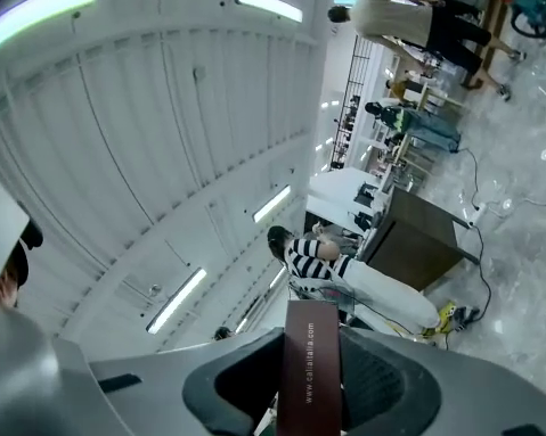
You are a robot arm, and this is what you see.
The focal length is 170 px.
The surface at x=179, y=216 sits 2.1 m from the camera.
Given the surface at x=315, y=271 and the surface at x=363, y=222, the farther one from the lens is the surface at x=363, y=222.
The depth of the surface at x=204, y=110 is 1.9 m.
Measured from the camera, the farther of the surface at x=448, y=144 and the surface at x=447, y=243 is the surface at x=448, y=144.
